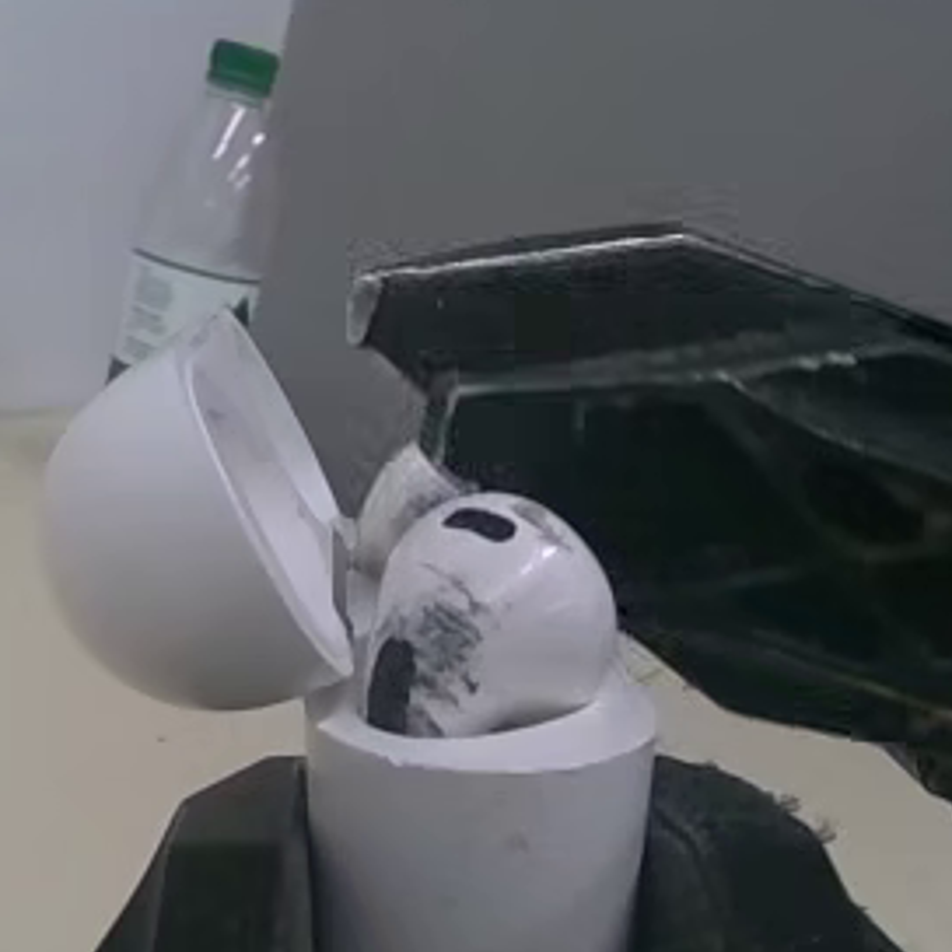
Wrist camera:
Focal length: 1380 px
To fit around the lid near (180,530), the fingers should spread 18 millimetres.
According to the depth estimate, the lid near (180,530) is 73 millimetres from the camera.
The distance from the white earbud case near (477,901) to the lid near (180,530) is 25 millimetres.
